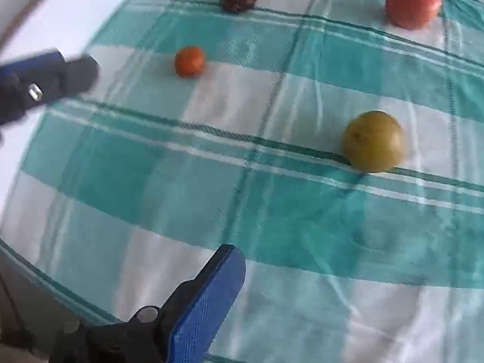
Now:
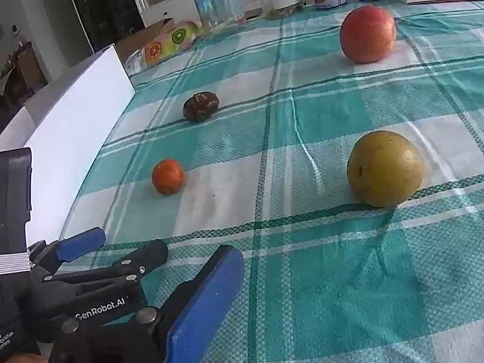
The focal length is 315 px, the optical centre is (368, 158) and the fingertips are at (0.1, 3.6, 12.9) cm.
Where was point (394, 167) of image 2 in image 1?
[383, 148]
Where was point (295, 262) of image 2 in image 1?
[277, 184]
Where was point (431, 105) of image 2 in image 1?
[433, 95]
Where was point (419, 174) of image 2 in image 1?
[398, 157]
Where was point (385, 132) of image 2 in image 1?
[389, 117]
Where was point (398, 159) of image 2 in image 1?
[389, 143]
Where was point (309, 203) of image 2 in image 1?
[305, 139]
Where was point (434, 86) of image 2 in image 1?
[444, 78]
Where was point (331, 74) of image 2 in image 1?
[365, 22]
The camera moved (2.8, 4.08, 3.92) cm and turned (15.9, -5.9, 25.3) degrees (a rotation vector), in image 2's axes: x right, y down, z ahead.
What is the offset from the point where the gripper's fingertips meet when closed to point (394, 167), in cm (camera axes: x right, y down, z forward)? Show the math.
Match in image 1: (383, 148)
Lens distortion: small
Without the rotation = (383, 148) rotated by (-15.9, 5.9, -25.3) degrees = (429, 221)
Shift in y = 221 − 167 = 54 px
Pixels from centre = 221 − 158 = 63 px
Depth = (focal length × move down − pixels from centre × move ahead) / shift = (315 × 4.08 − 63 × 3.92) / 54 = (1285.2 − 246.96) / 54 = 1038.24 / 54 = 19.2 cm
Right of the camera = (x − centre x) × depth / focal length = (394 − 368) × 19.2 / 315 = 1.6 cm
Down from the camera = (y − centre y) × depth / focal length = (167 − 158) × 19.2 / 315 = 0.5 cm
Offset = (right, down, depth) − fingertips = (1.6, 0.5, 19.2) − (0.1, 3.6, 12.9) = (1.5, -3.1, 6.3) cm
Would the fingertips close on that exact spot? no
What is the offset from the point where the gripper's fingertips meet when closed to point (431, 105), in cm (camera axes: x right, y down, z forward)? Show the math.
Match in image 1: (433, 95)
Lens distortion: small
Without the rotation = (433, 95) rotated by (-15.9, 5.9, -25.3) degrees = (450, 151)
Shift in y = 151 − 105 = 46 px
Pixels from centre = 151 − 158 = -7 px
Depth = (focal length × move down − pixels from centre × move ahead) / shift = (315 × 4.08 − (-7) × 3.92) / 46 = (1285.2 − (-27.44)) / 46 = 1312.64 / 46 = 28.5 cm
Right of the camera = (x − centre x) × depth / focal length = (431 − 368) × 28.5 / 315 = 5.7 cm
Down from the camera = (y − centre y) × depth / focal length = (105 − 158) × 28.5 / 315 = -4.8 cm
Offset = (right, down, depth) − fingertips = (5.7, -4.8, 28.5) − (0.1, 3.6, 12.9) = (5.6, -8.4, 15.6) cm
Would the fingertips close on that exact spot? no
